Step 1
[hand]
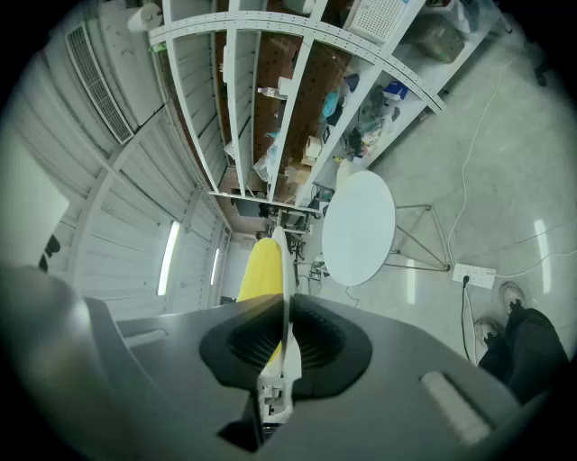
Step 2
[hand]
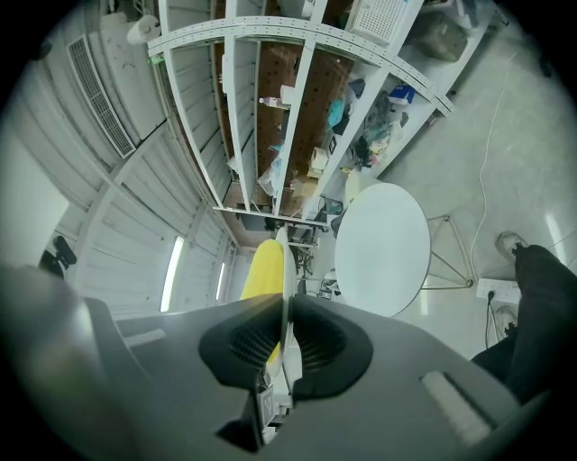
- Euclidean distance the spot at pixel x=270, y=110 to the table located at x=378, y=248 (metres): 1.59
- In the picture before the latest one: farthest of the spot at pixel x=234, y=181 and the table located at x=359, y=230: spot at pixel x=234, y=181
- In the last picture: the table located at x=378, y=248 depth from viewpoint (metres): 0.42
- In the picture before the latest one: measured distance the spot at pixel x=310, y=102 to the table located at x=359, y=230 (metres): 1.51
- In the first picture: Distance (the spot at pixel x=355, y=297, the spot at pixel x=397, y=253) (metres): 0.67
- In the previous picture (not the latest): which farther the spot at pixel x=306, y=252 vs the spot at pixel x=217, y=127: spot at pixel x=306, y=252
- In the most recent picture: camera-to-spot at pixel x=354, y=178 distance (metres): 1.04
